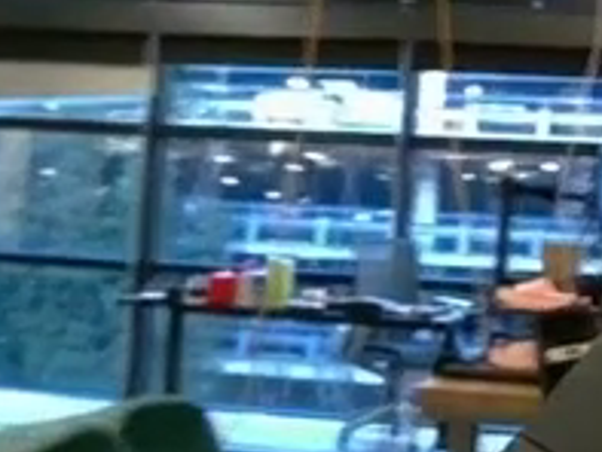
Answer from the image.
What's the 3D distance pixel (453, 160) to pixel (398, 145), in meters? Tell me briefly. Just about 0.30 m.
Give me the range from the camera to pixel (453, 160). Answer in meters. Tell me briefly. About 5.03 m.
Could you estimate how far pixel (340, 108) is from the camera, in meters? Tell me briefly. Close to 5.25 m.
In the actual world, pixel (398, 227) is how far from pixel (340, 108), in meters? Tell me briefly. Roughly 0.70 m.
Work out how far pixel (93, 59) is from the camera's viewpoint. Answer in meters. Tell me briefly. Approximately 5.64 m.
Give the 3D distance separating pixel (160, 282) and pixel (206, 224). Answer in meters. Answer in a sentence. The distance is about 0.37 m.
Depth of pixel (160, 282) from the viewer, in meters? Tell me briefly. About 5.42 m.
